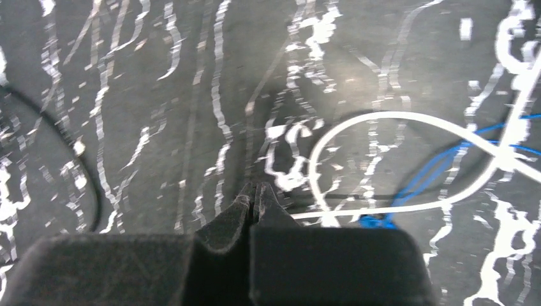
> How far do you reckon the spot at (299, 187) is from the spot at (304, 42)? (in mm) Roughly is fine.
about 81 mm
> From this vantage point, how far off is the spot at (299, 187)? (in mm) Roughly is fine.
about 164 mm
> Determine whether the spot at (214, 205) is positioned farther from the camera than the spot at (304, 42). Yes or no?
yes
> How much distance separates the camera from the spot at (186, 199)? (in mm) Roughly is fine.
about 173 mm
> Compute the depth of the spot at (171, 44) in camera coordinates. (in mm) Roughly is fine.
about 152 mm
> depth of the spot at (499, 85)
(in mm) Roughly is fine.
about 140 mm
